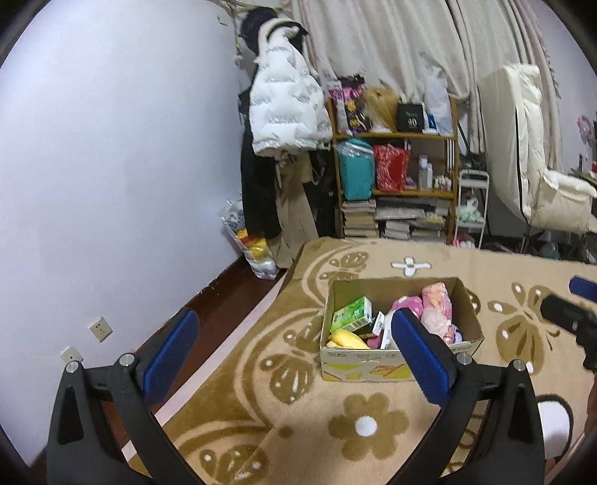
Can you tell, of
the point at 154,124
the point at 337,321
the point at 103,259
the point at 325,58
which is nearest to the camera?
the point at 337,321

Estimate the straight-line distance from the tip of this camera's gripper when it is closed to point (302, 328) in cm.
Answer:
35.4

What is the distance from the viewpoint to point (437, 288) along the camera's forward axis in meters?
0.34

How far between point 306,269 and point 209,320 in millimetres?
755

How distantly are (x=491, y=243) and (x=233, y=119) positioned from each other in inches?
75.27

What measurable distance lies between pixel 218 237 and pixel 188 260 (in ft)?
0.79

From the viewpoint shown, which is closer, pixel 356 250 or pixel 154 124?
pixel 356 250

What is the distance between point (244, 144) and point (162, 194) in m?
0.49

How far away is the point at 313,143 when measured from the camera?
95.0 centimetres

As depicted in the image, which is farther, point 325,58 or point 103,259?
point 325,58

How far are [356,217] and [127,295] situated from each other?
1.25m

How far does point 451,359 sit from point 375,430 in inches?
11.51

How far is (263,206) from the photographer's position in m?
1.17

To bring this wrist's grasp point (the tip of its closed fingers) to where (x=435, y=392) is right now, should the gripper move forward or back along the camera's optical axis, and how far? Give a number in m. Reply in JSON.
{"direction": "back", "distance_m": 0.072}

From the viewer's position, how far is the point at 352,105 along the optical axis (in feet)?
3.29

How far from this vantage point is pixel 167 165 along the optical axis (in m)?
0.92

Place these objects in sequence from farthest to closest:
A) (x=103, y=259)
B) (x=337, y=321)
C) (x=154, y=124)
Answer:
1. (x=154, y=124)
2. (x=103, y=259)
3. (x=337, y=321)

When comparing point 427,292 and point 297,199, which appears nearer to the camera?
point 427,292

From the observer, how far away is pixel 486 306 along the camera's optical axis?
377 mm

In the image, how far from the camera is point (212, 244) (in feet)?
4.07

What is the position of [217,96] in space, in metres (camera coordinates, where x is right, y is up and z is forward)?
(-0.456, 0.866, 1.093)

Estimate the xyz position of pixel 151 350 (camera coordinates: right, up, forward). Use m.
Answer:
(-0.053, -0.040, 0.067)

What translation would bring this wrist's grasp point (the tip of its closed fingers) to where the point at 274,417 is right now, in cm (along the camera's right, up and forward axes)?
(-3.3, -24.1, 15.8)

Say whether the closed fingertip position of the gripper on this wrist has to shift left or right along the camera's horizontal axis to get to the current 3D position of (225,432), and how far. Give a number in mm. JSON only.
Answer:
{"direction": "left", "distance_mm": 109}

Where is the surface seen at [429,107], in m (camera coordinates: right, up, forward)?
(0.711, 0.722, 0.905)

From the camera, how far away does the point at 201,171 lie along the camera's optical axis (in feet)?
3.64

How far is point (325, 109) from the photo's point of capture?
1004mm
